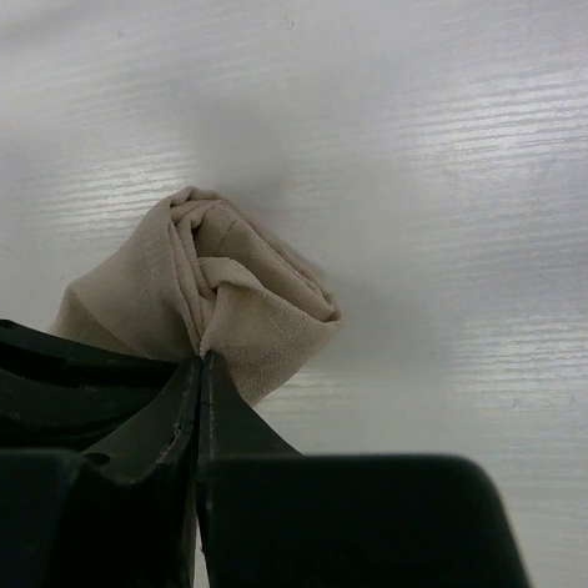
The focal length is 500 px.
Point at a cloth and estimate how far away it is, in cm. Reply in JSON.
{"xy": [199, 281], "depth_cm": 15.9}
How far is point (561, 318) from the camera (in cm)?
16.0
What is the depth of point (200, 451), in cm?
8.0
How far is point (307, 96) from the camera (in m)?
0.168
